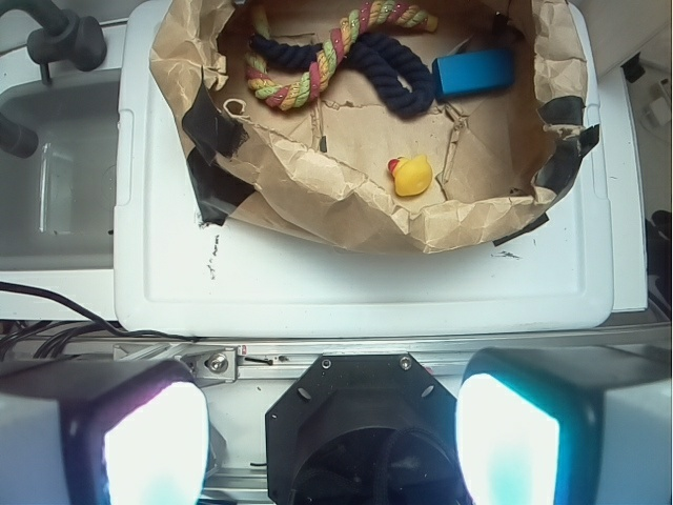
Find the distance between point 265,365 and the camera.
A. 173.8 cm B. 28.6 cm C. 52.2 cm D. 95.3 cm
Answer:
B
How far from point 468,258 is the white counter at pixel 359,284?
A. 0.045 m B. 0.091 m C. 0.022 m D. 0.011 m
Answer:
B
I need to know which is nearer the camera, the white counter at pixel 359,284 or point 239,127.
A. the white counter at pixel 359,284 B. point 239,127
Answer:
B
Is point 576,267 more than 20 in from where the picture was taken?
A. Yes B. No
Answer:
B
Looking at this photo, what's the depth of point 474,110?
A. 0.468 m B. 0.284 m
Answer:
B
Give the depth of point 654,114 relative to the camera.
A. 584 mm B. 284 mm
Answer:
B
